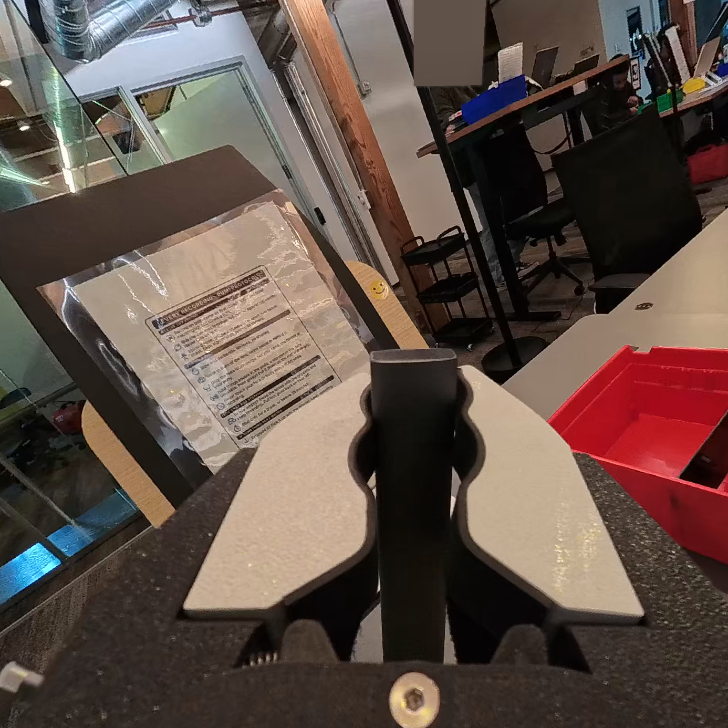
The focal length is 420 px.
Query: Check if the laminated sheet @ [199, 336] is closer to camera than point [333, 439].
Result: No
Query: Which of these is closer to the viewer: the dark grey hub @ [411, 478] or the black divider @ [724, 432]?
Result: The dark grey hub
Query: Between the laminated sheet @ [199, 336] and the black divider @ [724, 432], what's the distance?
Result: About 0.528 m
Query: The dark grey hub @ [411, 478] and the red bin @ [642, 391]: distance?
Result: About 0.543 m
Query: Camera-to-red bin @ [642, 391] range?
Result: About 0.517 m
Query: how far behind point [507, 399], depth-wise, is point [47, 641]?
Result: About 1.959 m
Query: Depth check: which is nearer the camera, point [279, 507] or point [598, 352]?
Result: Point [279, 507]
